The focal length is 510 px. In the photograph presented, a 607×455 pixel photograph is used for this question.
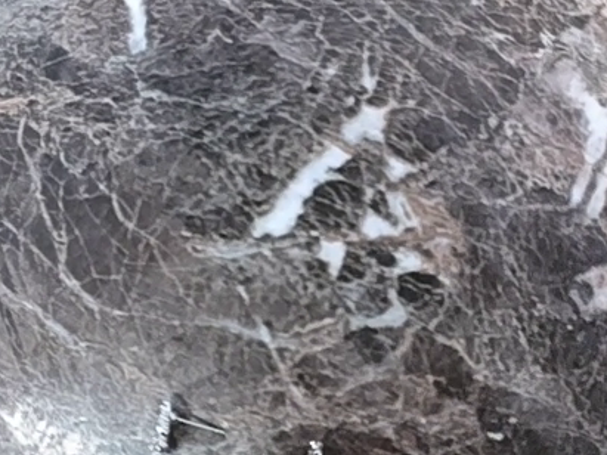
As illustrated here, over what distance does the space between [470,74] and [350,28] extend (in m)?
0.030

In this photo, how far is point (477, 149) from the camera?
4.22 inches

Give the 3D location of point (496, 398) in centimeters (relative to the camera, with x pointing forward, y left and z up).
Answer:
(9.8, -4.1, -3.6)

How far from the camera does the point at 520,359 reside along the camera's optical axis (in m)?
0.099

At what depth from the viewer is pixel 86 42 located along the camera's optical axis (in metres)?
0.115

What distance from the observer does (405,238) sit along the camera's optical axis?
0.104m

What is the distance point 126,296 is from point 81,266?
0.013 metres

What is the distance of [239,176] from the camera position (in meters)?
0.108

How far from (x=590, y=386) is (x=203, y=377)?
0.281 feet

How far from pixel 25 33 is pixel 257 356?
0.104 m

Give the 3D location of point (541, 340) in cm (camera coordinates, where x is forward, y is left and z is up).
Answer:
(10.0, -5.2, -2.4)

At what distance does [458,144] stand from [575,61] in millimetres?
42

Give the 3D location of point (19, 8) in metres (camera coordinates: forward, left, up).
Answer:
(0.118, 0.079, 0.061)

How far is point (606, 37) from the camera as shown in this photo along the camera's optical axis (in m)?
0.111

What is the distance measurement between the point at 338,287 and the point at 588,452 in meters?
0.070

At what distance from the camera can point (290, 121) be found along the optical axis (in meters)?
0.109

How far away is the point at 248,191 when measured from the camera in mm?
107

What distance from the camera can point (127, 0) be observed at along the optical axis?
0.116 metres
